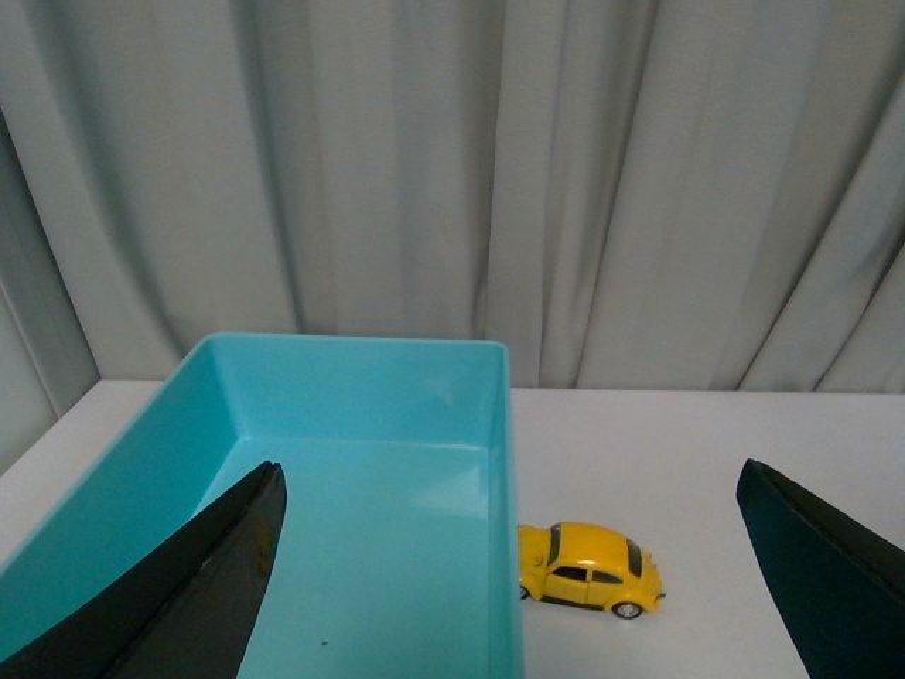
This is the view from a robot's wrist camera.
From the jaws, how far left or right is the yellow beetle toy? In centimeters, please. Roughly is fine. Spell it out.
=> right seven centimetres
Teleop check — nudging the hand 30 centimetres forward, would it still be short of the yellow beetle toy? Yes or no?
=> no
